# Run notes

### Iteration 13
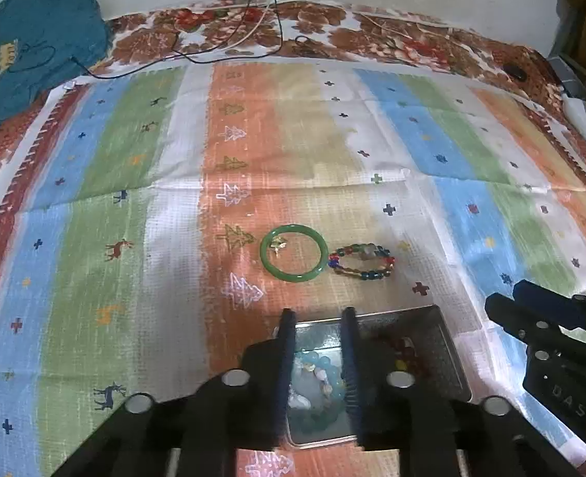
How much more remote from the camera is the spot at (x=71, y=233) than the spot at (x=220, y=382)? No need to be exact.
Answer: 24 centimetres behind.
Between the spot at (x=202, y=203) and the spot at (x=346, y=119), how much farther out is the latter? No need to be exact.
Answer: Roughly 14 centimetres.
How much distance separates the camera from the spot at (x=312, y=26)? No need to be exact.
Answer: The depth is 75 centimetres.
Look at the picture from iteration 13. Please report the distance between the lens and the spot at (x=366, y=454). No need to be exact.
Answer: 21 centimetres or so.
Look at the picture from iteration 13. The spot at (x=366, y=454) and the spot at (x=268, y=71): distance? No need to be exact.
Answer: 66 centimetres or so.

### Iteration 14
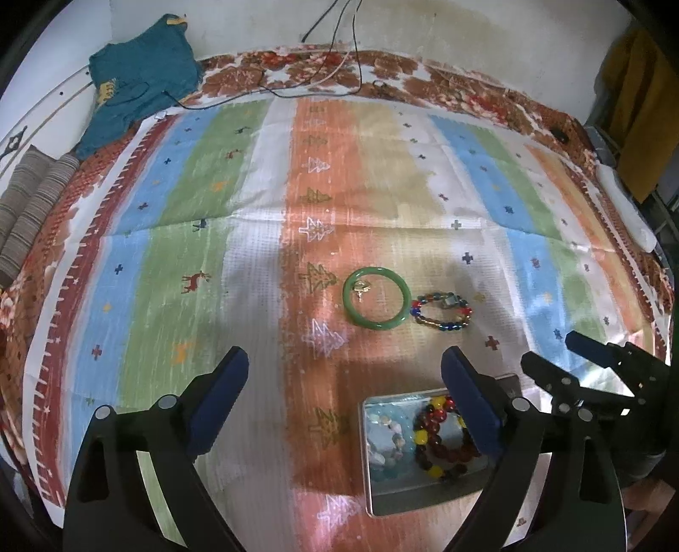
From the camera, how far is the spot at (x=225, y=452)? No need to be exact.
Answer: Somewhere near 17 centimetres.

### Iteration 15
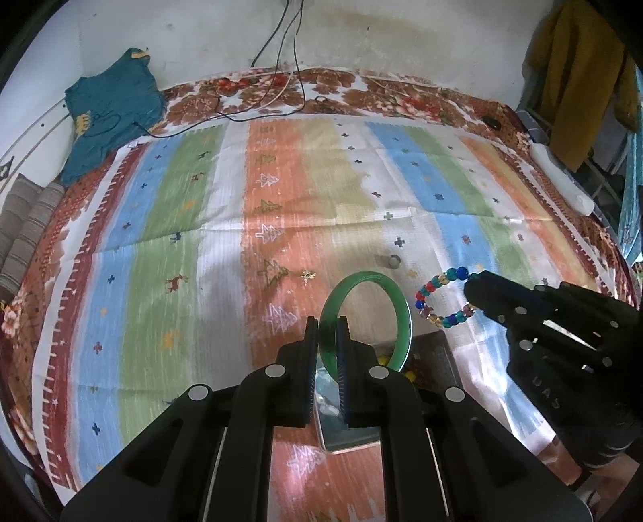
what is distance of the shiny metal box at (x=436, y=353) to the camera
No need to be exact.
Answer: That's 23 centimetres.
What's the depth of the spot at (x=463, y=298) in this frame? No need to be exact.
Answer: 32 centimetres, roughly.
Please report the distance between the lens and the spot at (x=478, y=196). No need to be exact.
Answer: The camera is 48 centimetres from the spot at (x=478, y=196).
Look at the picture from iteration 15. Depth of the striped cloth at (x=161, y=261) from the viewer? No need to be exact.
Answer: I'd estimate 30 centimetres.
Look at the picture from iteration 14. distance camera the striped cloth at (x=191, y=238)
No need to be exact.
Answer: It's about 28 centimetres away.
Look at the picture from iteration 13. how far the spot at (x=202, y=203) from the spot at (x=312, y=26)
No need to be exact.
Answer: Straight line: 69 centimetres.
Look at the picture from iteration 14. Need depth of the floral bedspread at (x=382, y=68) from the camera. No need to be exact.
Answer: 61 centimetres.
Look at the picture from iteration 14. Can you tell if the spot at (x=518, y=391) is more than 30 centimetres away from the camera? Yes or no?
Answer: no
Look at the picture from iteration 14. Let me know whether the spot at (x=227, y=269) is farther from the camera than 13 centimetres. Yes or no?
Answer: yes
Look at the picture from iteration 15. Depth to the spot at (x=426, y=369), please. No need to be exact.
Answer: 25 centimetres, roughly.
